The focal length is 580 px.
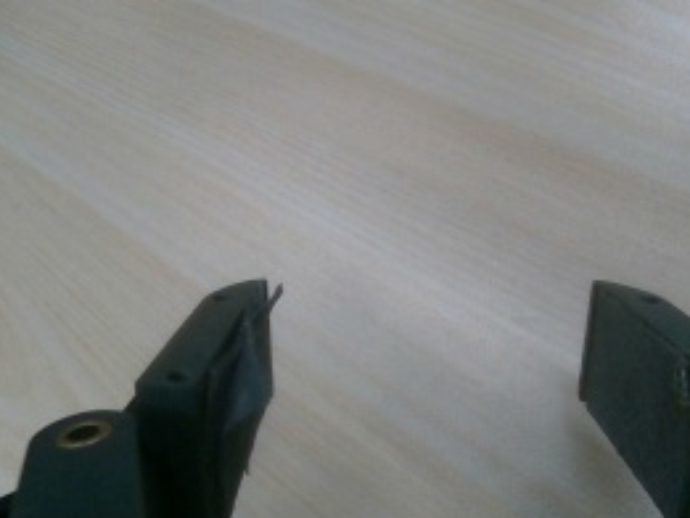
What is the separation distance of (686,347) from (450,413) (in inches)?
2.31

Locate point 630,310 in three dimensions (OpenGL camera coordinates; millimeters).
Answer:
(43, -8, -83)

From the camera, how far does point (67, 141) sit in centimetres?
19.2

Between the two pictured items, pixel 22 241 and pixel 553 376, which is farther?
pixel 22 241

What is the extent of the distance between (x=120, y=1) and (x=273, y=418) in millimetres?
176

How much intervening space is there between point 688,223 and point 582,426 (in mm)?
55

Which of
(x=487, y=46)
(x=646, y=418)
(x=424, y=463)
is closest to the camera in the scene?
(x=646, y=418)

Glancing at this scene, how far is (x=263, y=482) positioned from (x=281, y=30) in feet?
0.468

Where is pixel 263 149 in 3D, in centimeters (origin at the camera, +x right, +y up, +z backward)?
(-2.4, 3.2, -17.1)

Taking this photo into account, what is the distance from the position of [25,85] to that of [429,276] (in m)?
0.166

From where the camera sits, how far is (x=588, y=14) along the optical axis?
16.7 cm

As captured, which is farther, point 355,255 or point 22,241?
point 22,241

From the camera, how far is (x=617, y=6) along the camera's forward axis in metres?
0.165

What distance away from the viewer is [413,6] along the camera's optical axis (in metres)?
0.185

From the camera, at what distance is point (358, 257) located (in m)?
0.146

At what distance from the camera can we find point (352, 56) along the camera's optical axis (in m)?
0.181

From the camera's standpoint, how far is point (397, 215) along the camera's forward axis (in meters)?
0.149

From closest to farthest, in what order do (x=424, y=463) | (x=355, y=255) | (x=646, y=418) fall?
(x=646, y=418) → (x=424, y=463) → (x=355, y=255)

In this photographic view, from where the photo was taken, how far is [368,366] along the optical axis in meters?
0.132

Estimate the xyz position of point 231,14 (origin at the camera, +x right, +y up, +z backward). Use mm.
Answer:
(-39, 85, -204)

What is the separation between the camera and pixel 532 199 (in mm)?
142

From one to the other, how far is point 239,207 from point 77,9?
127 millimetres
